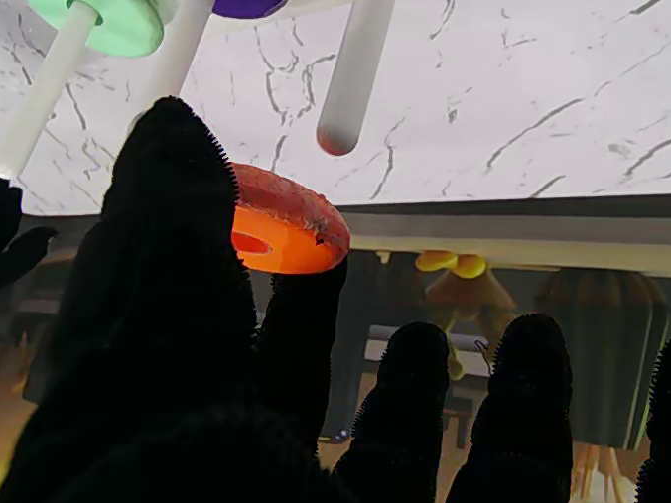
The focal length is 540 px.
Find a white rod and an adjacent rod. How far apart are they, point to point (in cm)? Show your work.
White rod: at (66, 53), depth ≈ 21.1 cm
Adjacent rod: at (194, 11), depth ≈ 17.2 cm
Offset in the image plane ≈ 6.3 cm
Depth offset = 21.1 - 17.2 = 3.9 cm
Total distance = sqrt(offset in the image plane^2 + depth offset^2) = sqrt(6.3^2 + 3.9^2) = 7.4 cm
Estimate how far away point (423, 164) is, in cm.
39.3
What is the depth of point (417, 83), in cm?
30.2
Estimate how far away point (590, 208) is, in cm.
62.8
